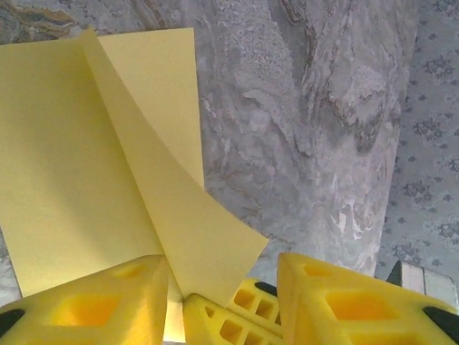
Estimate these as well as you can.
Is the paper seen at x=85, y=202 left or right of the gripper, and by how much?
left 2.1 inches

